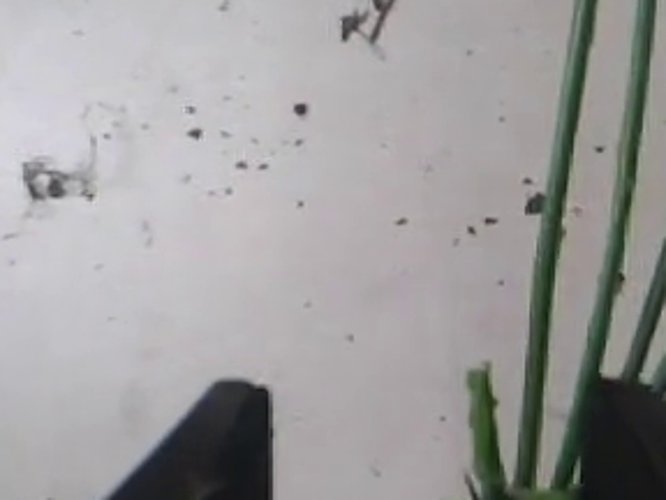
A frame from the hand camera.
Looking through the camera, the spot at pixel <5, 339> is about 26.8 cm away.
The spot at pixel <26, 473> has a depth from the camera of 27.0 cm.
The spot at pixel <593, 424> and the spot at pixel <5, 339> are 18.8 cm apart.
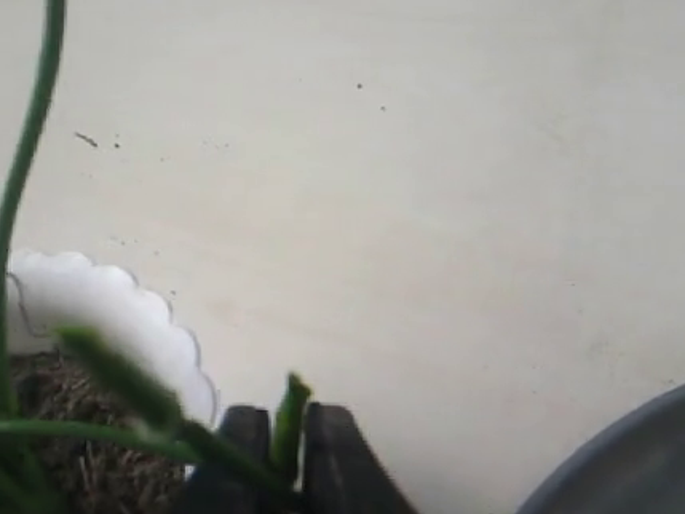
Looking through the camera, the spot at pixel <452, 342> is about 24.9 cm away.
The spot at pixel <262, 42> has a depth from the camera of 35.5 cm.
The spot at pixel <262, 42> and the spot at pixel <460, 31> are 8.8 cm apart.
